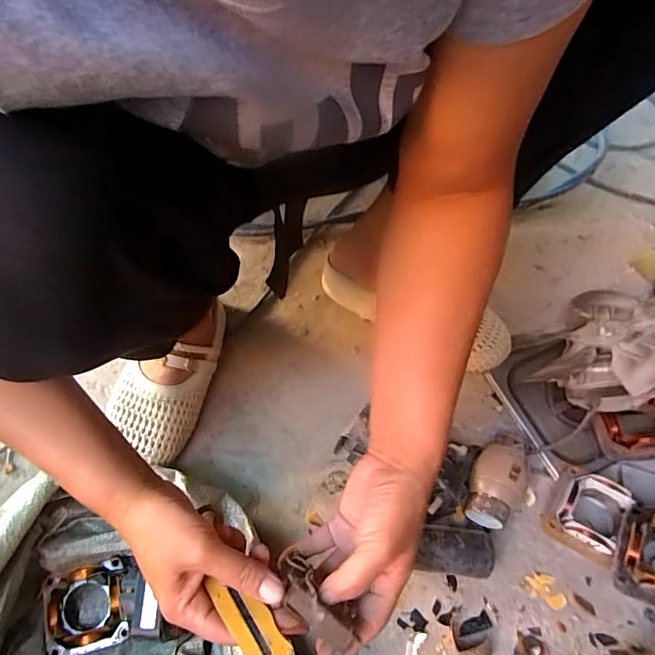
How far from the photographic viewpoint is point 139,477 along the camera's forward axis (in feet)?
1.00

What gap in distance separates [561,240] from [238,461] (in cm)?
55.3

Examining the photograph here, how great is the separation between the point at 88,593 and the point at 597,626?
504mm

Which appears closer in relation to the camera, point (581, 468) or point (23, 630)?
point (23, 630)

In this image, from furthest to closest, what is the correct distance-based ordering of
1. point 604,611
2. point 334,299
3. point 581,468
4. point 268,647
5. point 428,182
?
point 334,299 > point 581,468 > point 604,611 > point 428,182 > point 268,647

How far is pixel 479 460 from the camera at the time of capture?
507 millimetres

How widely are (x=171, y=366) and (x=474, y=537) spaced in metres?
0.36

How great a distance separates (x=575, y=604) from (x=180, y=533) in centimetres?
40.8

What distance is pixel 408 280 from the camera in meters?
0.35

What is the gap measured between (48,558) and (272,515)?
0.23 metres

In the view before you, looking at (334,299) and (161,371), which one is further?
(334,299)

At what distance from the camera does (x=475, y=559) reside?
1.456 ft

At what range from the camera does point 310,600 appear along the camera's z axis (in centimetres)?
28.9

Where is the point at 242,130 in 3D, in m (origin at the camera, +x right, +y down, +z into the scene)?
(-0.039, -0.084, 0.219)

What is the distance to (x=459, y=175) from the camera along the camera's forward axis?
324 mm

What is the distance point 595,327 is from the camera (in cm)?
55.2

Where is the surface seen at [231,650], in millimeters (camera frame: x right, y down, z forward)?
(-85, 286, 376)

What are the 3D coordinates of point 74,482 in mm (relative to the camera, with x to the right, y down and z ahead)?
(-171, 105, 291)

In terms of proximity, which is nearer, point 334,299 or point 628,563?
point 628,563

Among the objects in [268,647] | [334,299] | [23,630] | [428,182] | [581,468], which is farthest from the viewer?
[334,299]

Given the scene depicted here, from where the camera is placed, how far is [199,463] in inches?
20.80

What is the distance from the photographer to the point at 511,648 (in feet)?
1.43

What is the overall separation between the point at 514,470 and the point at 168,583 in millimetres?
355
